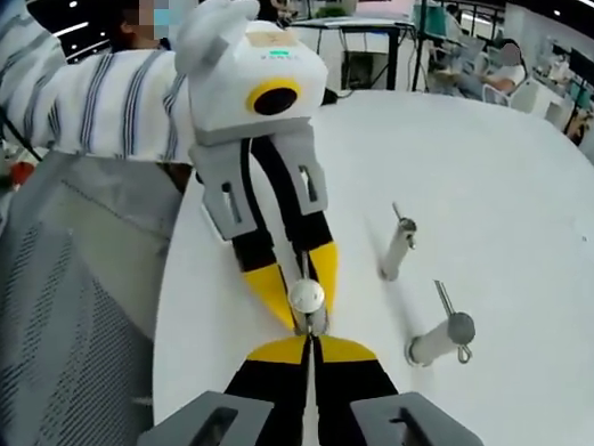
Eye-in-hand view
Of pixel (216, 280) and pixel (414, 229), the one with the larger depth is pixel (216, 280).
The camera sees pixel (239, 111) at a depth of 4.2 inches.
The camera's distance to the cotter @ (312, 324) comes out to 4.9 inches.
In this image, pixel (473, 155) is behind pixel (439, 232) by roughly 3.3 inches.
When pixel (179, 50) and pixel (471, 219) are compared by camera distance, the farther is pixel (471, 219).
